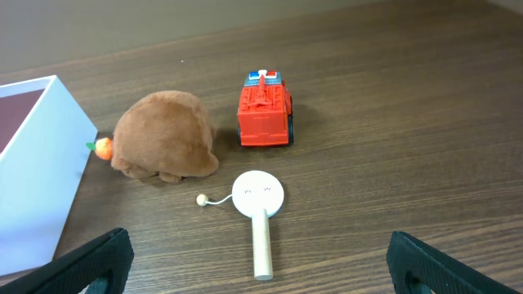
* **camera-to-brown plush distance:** 25.4 cm.
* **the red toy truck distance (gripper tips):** 18.5 cm.
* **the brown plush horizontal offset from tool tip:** Left: 9.2 cm.
